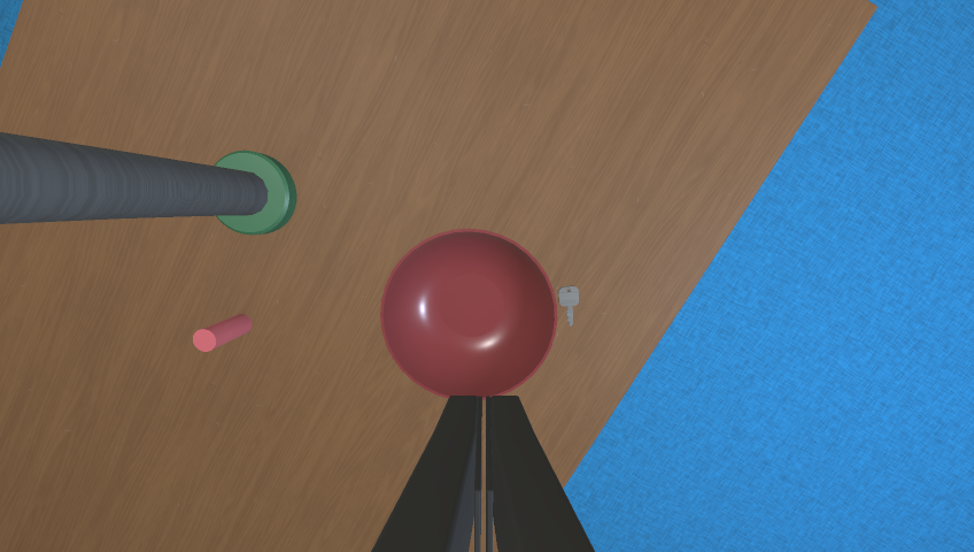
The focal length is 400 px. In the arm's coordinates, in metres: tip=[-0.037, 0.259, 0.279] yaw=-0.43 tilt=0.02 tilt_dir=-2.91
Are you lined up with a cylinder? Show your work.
Cylinder: pixel (222, 332)
Spot straight below the gripper: (489, 265)
Offset right in the picture ≈ -0.282 m
Offset up in the picture ≈ -0.067 m
Picture right, in the arm's axes = (cos(yaw), sin(yaw)) = (cos(-0.43), sin(-0.43)) = (0.909, -0.417)
Picture up, in the arm's axes = (-sin(yaw), cos(yaw)) = (0.417, 0.909)
Move = offset right · picture right + offset up · picture up = -0.282 · (0.909, -0.417) + (-0.067) · (0.417, 0.909) = (-0.284, 0.057) m
Goal = tip + move = (-0.037, 0.259) + (-0.284, 0.057) = (-0.321, 0.316) m
Distance to move = √((-0.284)² + 0.057²) = 0.290 m
Lined up (within 0.02 m)? 0.290 ≥ 0.02, so no
